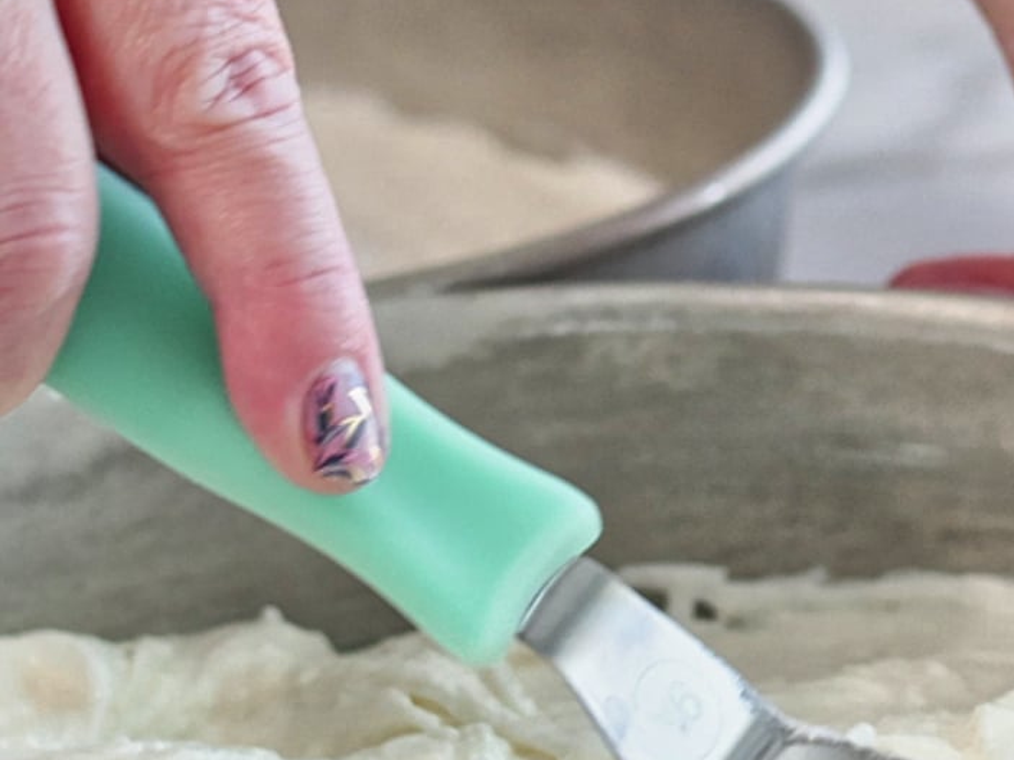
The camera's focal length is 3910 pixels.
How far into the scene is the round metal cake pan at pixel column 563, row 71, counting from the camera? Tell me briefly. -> That's 79.7 centimetres.
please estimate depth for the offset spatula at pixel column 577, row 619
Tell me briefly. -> 52.2 centimetres or so.
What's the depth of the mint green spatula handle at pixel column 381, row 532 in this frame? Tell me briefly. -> Estimated at 51.2 centimetres.
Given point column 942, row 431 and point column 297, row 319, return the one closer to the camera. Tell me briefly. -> Point column 297, row 319, it seems.
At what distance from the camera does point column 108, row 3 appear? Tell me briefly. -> Point column 108, row 3 sits about 48.5 centimetres away.
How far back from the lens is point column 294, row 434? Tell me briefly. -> That's 48.9 centimetres.
